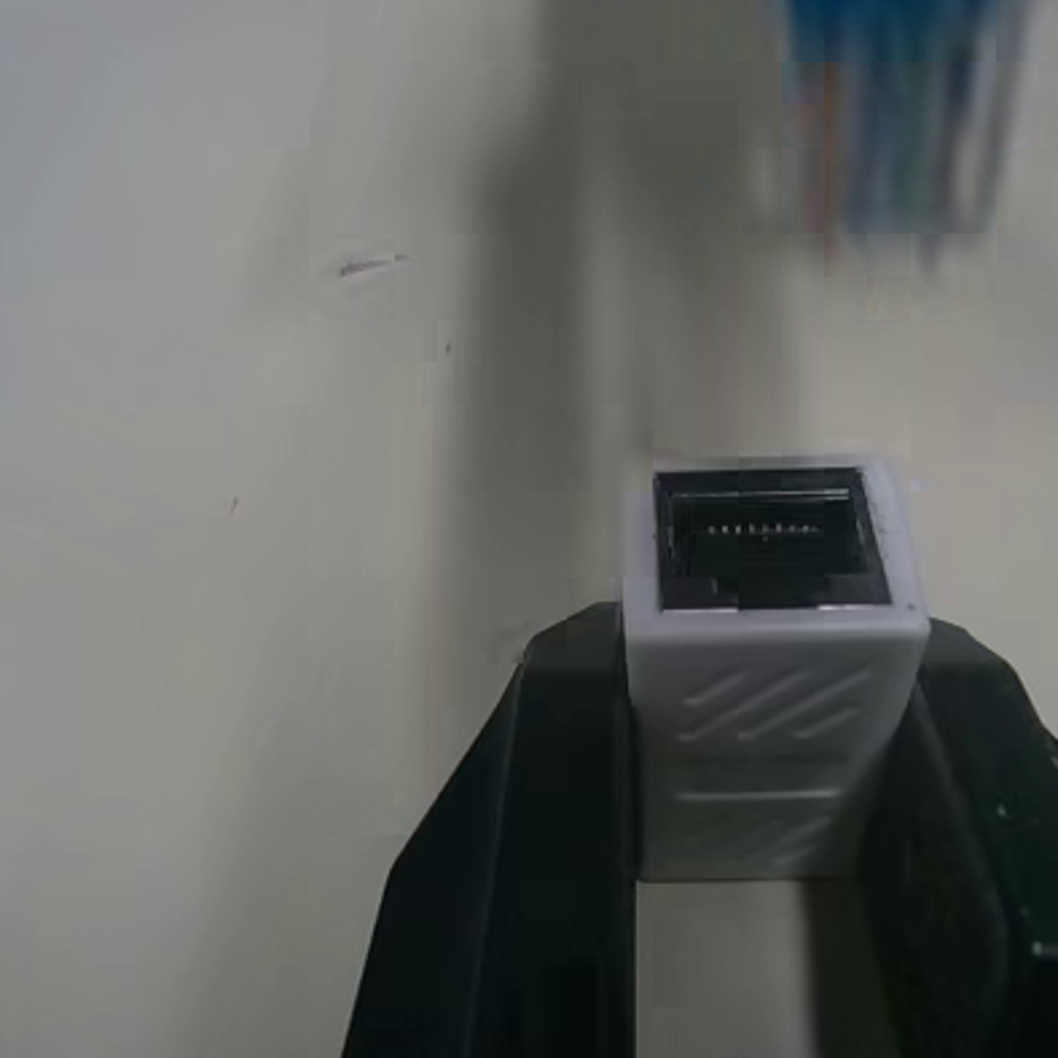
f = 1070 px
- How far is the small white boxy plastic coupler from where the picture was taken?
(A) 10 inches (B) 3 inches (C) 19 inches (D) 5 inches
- B
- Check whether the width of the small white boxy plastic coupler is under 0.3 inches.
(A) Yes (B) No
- B
